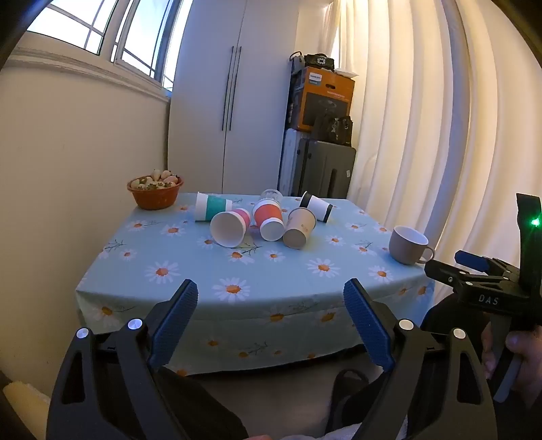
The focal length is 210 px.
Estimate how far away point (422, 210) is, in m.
0.874
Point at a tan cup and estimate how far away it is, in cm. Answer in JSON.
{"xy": [407, 245], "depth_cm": 40.2}
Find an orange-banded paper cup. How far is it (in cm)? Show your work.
Location: (268, 214)
Edges: (256, 223), (281, 216)
Size in pixels = √((281 − 256)² + (223 − 216)²) = 26 px
True size ≈ 5.9 cm
Distance from the camera = focal length × true size ÷ size in pixels = 210 × 5.9 ÷ 26 = 47.7 cm
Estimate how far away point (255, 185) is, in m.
1.876
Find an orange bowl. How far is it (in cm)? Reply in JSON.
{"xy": [147, 199], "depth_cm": 50.6}
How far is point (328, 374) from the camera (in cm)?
54.2
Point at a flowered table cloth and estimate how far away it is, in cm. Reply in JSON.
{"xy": [271, 306], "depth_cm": 31.2}
